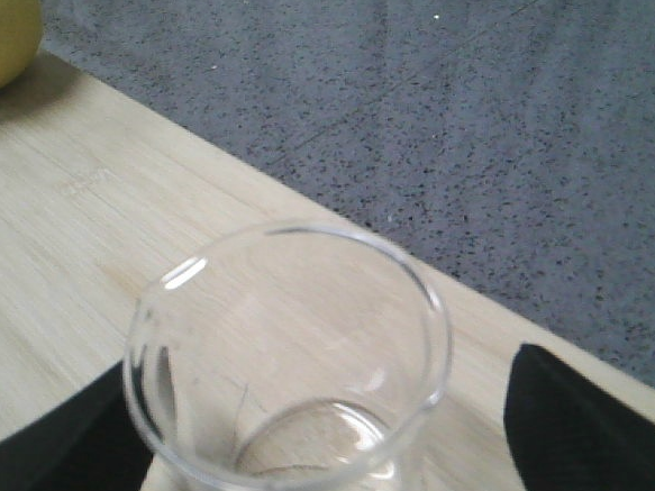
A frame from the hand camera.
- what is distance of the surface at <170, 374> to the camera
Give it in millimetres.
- The depth is 119 millimeters.
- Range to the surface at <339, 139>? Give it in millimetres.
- 258 millimeters.
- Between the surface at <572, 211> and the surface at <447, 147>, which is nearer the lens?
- The surface at <572, 211> is nearer the lens.
